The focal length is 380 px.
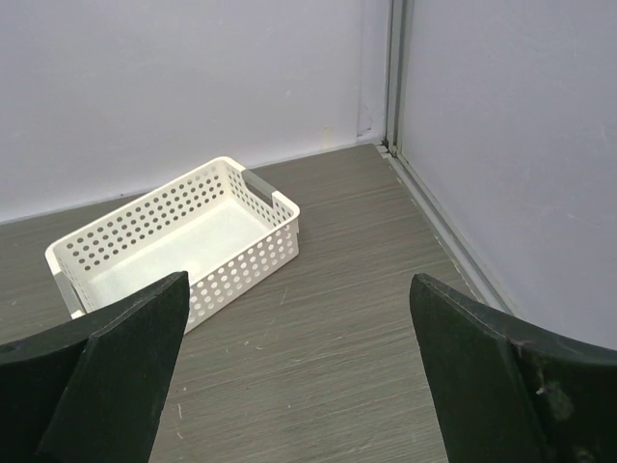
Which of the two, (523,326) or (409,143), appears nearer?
(523,326)

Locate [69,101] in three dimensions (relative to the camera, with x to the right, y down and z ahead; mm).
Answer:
(-386, -222, 619)

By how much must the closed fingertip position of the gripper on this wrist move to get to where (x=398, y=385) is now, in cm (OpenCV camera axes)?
(10.6, 14.6, 26.3)

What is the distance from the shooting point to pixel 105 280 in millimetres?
552

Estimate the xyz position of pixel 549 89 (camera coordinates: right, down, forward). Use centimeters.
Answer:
(23.9, -14.3, 36.5)

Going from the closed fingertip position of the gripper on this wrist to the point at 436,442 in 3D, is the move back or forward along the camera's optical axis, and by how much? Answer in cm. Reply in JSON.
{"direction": "forward", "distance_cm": 21.9}

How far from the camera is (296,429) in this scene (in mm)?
391

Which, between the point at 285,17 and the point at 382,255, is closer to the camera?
the point at 382,255

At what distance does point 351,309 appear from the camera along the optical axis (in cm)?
48.7

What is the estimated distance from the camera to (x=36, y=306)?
0.545 metres

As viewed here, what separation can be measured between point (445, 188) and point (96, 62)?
0.587 meters

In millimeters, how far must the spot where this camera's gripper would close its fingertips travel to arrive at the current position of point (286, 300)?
365

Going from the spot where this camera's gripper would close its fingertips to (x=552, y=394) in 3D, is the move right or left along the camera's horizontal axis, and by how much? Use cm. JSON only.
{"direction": "right", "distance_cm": 4.5}

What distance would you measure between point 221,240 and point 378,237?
0.793 feet

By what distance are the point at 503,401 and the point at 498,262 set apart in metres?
0.481

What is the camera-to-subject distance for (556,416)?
0.208ft

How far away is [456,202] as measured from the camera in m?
0.581

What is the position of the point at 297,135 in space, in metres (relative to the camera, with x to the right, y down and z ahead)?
(-0.012, -0.198, 0.748)

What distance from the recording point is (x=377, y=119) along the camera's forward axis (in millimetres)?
760

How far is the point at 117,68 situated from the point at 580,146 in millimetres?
639

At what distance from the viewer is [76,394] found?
77mm

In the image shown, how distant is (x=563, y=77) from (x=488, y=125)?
0.122 meters

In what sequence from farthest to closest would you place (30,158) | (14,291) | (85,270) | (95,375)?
(30,158) → (14,291) → (85,270) → (95,375)

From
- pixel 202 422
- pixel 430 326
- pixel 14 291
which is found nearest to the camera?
pixel 430 326

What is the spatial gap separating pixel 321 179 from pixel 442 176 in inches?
8.10

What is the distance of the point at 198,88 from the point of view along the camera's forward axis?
0.649 metres

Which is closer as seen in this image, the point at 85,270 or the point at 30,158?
the point at 85,270
